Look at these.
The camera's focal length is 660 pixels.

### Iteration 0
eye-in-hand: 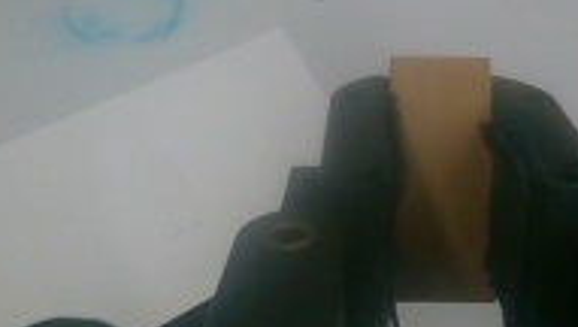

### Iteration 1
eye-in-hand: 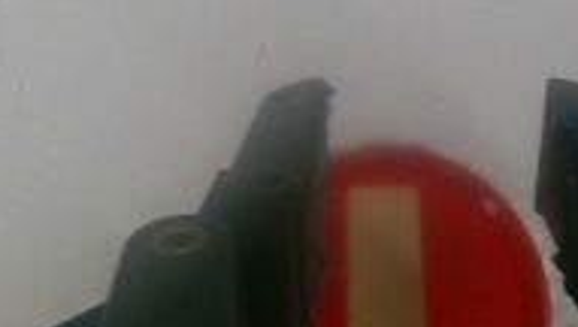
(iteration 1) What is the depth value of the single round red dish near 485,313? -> about 15.4 centimetres
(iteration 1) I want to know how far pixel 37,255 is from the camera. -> about 17.3 centimetres
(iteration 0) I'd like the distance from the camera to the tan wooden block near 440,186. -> about 9.5 centimetres
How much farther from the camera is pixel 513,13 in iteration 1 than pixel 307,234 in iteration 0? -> 12.4 centimetres
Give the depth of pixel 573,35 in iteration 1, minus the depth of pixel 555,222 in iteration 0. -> 12.2 centimetres
